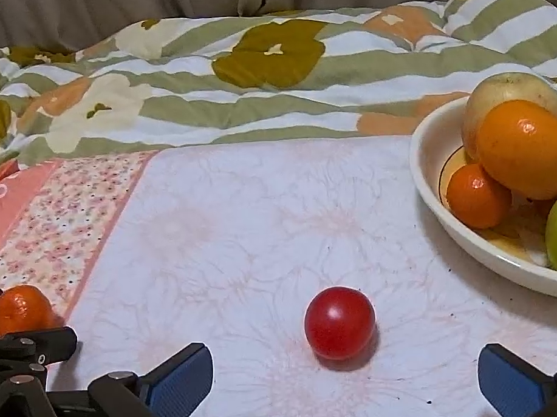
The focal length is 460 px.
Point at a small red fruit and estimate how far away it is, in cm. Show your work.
Position in the image: (340, 323)
Opposite edges: (339, 286), (339, 360)
Size in the image = 360 - 286 = 74 px
Actual size ≈ 3.3 cm
Depth = focal length · actual size / size in the image = 460 · 3.3 / 74 = 20.5 cm
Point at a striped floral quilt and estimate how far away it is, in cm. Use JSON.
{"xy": [275, 69], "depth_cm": 86.3}
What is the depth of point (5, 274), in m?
0.263
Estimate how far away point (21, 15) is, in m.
1.150
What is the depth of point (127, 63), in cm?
95.1
